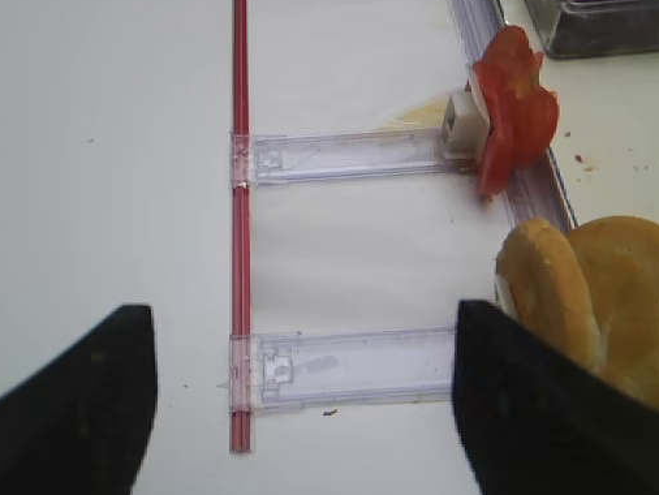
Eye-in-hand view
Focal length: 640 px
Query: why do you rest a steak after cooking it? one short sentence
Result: Resting lets the juices settle back into the meat so it stays moist when cut.
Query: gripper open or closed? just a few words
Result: It's open
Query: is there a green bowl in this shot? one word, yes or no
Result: No
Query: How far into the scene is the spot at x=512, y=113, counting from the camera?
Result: 36.0 cm
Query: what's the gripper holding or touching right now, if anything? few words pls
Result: Nothing
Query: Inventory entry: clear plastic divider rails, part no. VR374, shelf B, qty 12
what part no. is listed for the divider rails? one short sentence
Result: The part number listed for the divider rails is VR374.
